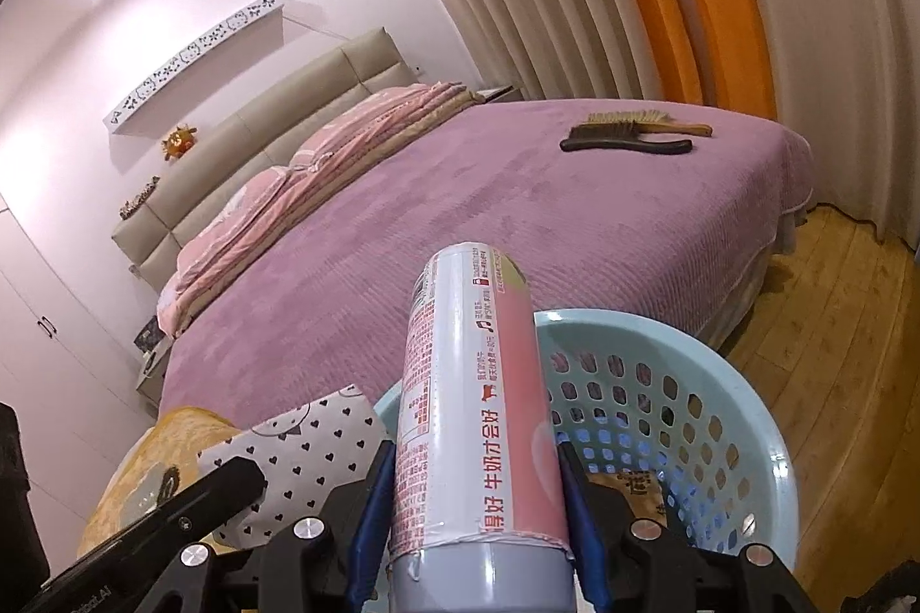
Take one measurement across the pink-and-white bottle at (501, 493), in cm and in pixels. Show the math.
Physical span ≈ 4.3 cm
Edges: (394, 493), (563, 493)
Span in the image = 563 - 394 = 169 px
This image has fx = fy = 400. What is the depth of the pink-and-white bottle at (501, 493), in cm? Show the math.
Distance = focal length * physical span / span in the image = 400 * 4.3 / 169 = 10.2 cm
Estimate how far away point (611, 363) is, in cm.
25.2
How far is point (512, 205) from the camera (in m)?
0.73
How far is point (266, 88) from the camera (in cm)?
160.5
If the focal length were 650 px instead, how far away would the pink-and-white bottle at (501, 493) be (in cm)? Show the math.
Distance = focal length * physical span / span in the image = 650 * 4.3 / 169 = 16.5 cm
